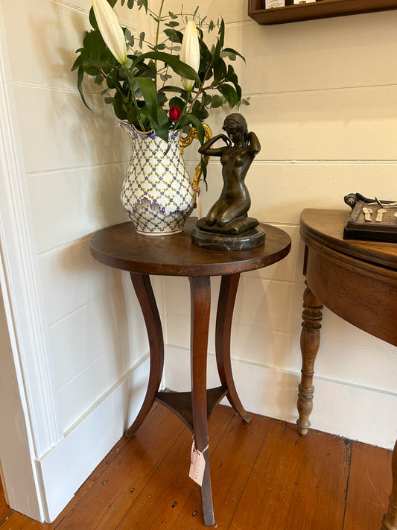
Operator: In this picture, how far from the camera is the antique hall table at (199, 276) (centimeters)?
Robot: Approximately 115.8 cm.
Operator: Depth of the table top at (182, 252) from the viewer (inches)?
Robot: Approximately 45.8 in.
